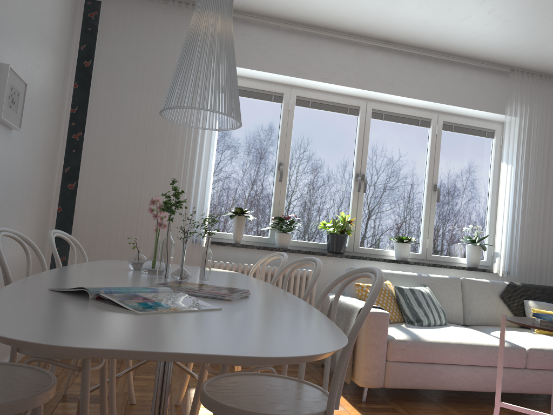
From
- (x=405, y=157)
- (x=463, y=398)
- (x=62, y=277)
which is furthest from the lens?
(x=405, y=157)

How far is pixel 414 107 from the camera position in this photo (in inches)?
186

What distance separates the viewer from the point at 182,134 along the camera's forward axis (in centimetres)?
392

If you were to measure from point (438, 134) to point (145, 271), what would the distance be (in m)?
3.61

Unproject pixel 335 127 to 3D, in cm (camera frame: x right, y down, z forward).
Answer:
(56, -85, 457)

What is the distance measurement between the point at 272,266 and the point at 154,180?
1196mm

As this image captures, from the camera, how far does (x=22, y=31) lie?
8.68 feet

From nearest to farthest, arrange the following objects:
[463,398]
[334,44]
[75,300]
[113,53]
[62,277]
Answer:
[75,300] → [62,277] → [463,398] → [113,53] → [334,44]

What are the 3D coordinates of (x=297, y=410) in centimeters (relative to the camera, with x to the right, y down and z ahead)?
(6, 54, 132)

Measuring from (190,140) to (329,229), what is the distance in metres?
1.42

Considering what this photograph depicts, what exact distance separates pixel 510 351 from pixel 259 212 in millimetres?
2288

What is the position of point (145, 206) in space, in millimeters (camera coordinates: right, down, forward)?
(-1050, -78, 3838)

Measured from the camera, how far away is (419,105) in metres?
4.64

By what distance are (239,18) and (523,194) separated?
3126 millimetres

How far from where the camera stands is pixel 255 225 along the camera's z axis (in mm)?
4370

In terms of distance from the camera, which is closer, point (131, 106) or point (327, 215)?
point (131, 106)

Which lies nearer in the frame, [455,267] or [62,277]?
[62,277]

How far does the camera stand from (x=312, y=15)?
404cm

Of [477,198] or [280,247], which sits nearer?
[280,247]

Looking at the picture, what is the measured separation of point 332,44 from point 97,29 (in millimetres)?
2014

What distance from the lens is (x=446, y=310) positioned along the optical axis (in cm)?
401

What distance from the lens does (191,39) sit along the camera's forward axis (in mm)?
1643

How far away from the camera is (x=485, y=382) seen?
3249mm
